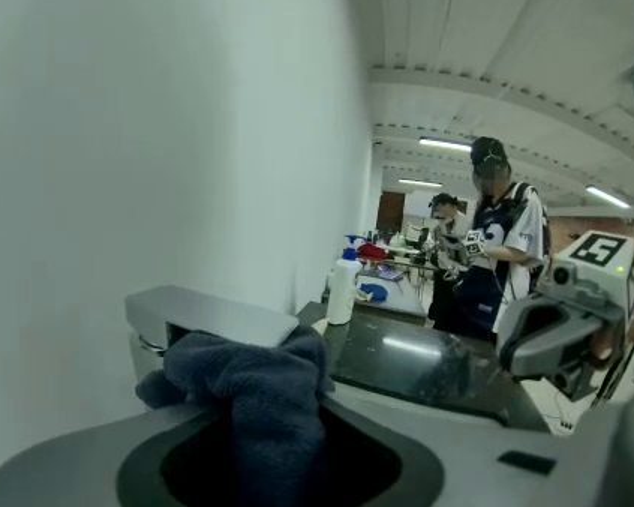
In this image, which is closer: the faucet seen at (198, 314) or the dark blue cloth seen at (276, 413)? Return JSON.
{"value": "dark blue cloth"}

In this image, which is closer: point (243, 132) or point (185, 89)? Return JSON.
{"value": "point (185, 89)"}

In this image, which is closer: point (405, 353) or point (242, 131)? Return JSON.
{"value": "point (242, 131)"}

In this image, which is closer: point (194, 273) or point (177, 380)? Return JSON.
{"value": "point (177, 380)"}

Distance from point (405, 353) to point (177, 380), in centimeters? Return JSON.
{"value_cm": 44.0}

